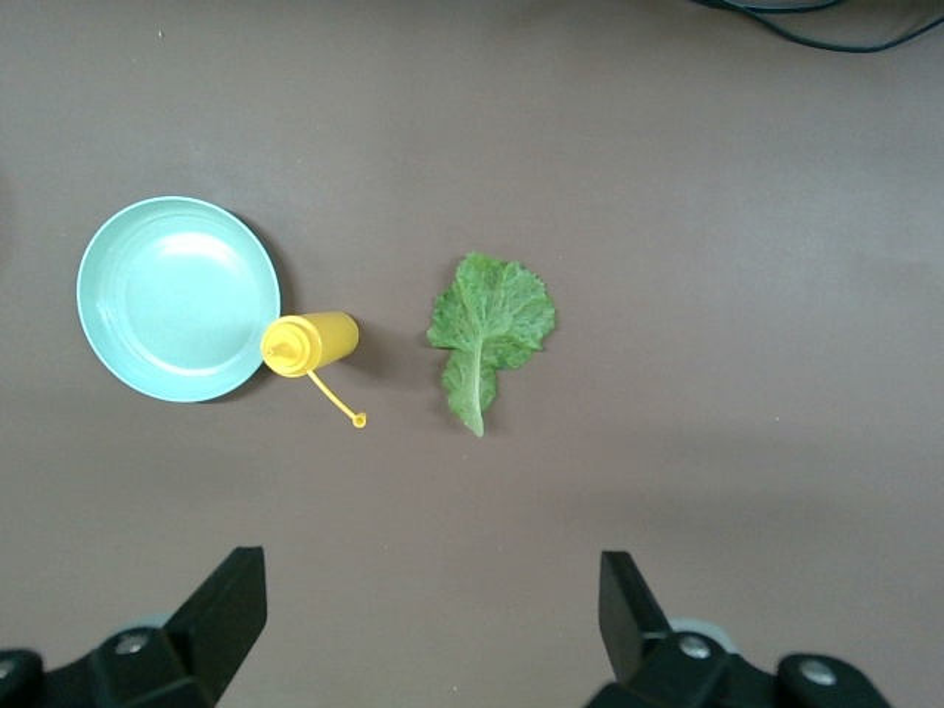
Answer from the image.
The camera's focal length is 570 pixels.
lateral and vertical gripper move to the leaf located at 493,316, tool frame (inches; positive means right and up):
[+1.2, +2.1]
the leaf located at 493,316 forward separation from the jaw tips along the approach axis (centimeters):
39.5
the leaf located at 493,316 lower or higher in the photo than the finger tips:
higher
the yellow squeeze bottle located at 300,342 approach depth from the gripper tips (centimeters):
26.6
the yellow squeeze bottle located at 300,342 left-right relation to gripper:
left
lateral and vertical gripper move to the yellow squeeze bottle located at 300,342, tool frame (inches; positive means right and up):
[-4.6, +1.5]
